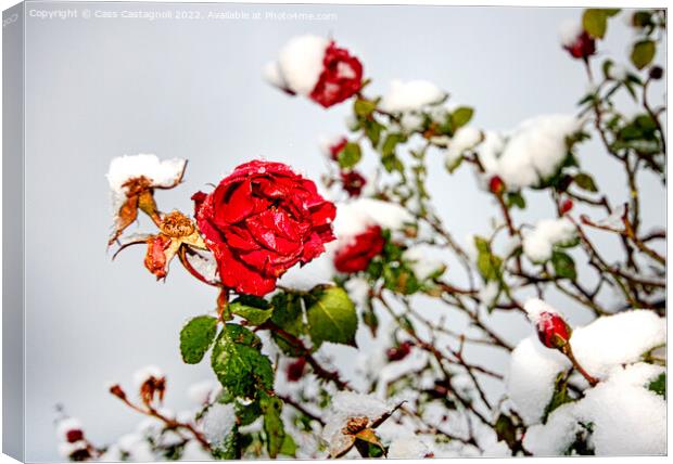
Estimate the snow-capped bud at (548,323)'s real width, not how big it looks in the image. Reply in plain English.
Something like 1.6 cm.
Tell me how long the snow-capped bud at (548,323) is, end to end. Reply in plain English.
My estimate is 3.3 cm.
Tell me the width of the leaf with serrated edge at (331,317) in the real world. Reply in plain English.
About 2.9 cm, judging by the image.
The red rose at (263,224) — how wide is it in reality? Reply in plain English.
I'd estimate 6.2 cm.
